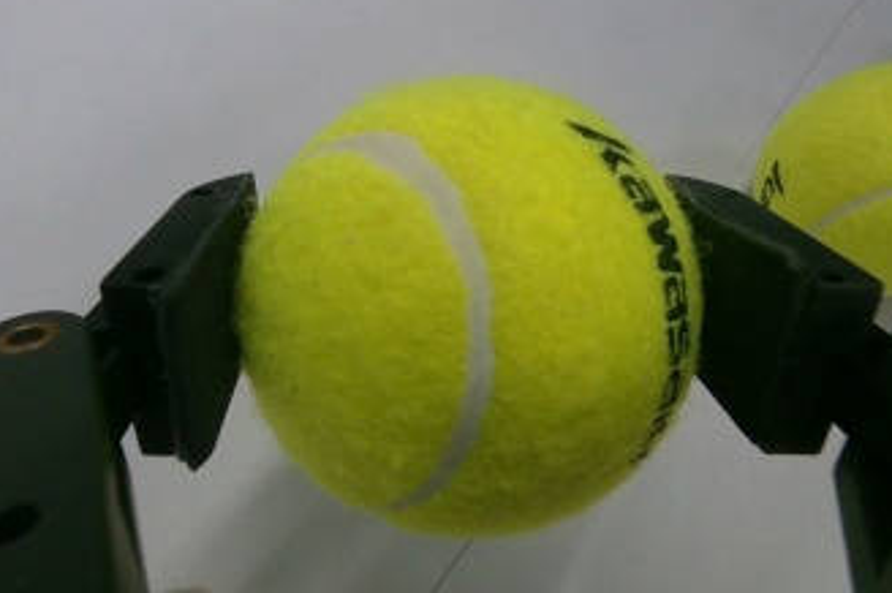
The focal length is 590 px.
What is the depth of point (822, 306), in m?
0.074
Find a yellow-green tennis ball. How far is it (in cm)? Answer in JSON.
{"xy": [469, 295], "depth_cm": 7.2}
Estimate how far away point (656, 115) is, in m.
0.218
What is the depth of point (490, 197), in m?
0.073
